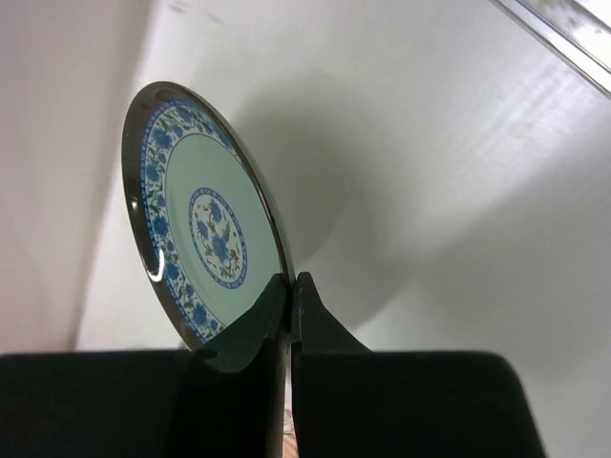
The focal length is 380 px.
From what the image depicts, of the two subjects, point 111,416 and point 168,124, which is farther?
point 168,124

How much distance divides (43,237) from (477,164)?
43.6 centimetres

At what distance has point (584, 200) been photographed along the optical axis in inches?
5.52

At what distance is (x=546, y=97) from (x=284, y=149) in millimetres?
132

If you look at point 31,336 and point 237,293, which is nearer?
point 237,293

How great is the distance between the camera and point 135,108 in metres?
0.19

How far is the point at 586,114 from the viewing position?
134 mm

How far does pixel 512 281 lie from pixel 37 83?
33.4 cm

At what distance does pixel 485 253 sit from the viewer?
168 millimetres

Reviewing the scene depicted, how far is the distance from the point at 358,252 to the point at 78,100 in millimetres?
264

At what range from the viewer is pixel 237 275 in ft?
0.61

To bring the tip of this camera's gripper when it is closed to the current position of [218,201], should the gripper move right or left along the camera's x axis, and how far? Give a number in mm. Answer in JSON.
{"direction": "left", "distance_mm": 37}

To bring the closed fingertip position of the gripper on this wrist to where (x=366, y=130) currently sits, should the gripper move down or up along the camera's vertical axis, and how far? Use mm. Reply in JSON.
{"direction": "up", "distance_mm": 70}

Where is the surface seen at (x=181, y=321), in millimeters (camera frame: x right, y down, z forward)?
(-76, 54, 227)

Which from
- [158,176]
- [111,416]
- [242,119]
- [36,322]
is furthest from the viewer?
[36,322]

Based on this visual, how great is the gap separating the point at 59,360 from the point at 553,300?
0.17m

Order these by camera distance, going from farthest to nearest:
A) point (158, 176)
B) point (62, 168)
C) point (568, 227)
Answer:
point (62, 168) > point (158, 176) > point (568, 227)

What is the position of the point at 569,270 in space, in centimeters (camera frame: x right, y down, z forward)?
(10.5, 1.5, 14.9)

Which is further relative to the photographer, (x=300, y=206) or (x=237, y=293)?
(x=300, y=206)

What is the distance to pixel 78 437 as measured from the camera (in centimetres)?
2.9

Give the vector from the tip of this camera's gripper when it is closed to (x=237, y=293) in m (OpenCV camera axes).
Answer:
(-0.030, 0.012, 0.042)

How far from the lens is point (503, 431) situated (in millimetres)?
29

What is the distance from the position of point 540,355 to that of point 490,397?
164mm

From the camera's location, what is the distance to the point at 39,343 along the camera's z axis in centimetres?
59.2

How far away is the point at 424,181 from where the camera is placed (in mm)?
177

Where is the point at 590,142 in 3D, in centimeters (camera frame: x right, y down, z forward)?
(10.2, -3.2, 13.5)

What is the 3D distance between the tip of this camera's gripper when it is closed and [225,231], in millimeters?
52
